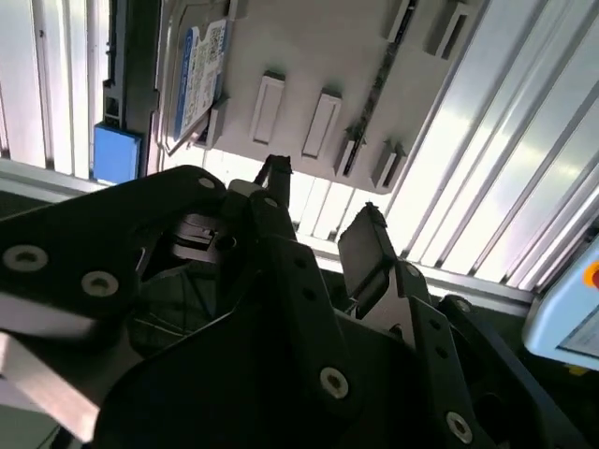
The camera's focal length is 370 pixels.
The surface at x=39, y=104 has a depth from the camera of 31.6cm.
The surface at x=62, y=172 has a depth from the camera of 35.0cm.
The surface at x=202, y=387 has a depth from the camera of 6.1cm.
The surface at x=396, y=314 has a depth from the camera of 10.2cm.
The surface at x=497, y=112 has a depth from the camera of 30.9cm.
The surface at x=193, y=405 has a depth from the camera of 5.8cm.
